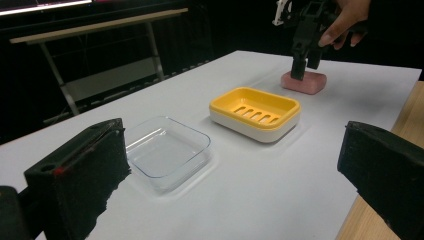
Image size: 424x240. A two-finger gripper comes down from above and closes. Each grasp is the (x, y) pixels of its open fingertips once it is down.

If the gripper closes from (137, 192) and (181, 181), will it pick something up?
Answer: No

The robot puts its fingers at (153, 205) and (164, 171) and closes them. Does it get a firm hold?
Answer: Yes

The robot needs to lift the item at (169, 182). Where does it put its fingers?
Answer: [[186, 159], [186, 194]]

